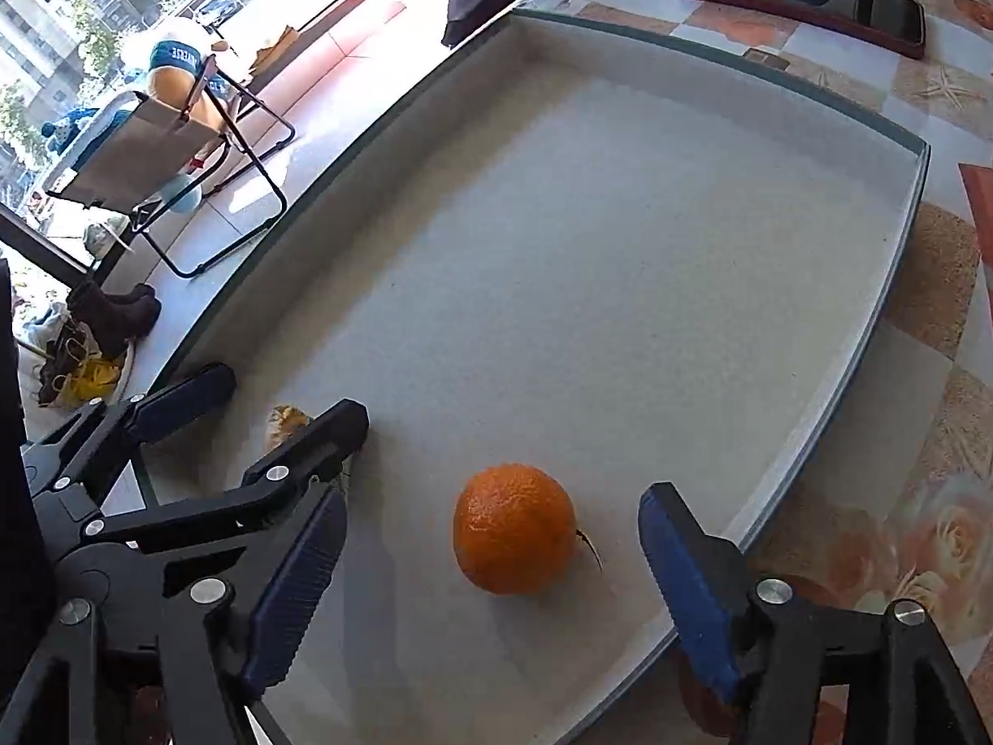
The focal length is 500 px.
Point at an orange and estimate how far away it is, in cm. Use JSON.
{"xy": [516, 523], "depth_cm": 12.1}
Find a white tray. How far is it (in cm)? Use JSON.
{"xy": [610, 259], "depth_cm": 17.6}
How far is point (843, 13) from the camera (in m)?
0.182
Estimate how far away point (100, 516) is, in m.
0.110
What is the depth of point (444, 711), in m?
0.130
